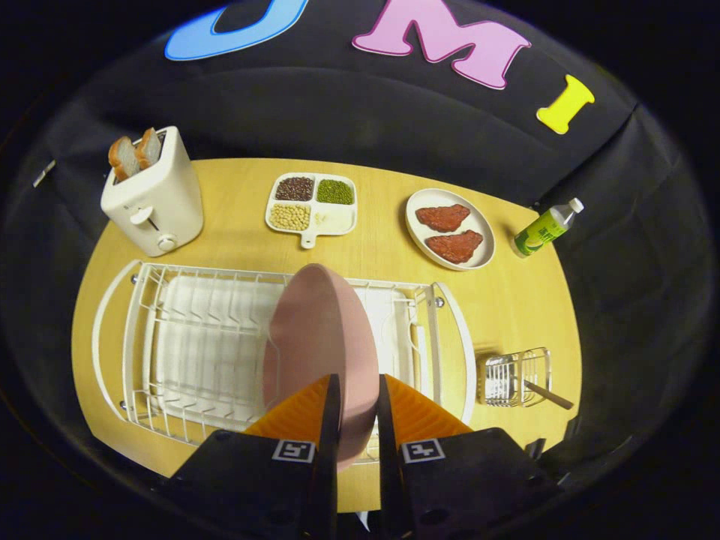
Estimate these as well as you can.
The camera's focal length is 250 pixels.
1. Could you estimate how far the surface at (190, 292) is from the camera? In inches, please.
11.7 in
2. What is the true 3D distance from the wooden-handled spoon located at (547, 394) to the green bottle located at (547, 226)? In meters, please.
0.367 m
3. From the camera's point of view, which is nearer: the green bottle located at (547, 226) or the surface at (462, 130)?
The green bottle located at (547, 226)
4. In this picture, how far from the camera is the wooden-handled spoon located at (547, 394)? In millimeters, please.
228 mm
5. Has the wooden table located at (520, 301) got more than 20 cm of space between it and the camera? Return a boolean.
True
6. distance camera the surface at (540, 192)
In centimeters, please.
70.3 cm
